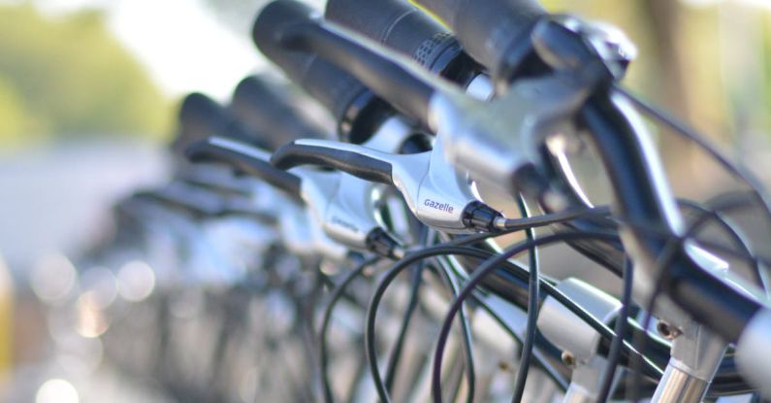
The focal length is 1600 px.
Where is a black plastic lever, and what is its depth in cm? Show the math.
Pixel: (333, 161)
Edge pixels: (273, 152), (391, 171)
Size in pixels = √((391 - 273)² + (171 - 152)²) = 120 px
Actual size ≈ 7.0 cm
Distance from the camera = focal length · actual size / size in pixels = 1600 · 7.0 / 120 = 93.3 cm
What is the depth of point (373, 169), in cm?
92.0
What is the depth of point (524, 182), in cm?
70.7
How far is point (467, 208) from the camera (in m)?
0.853
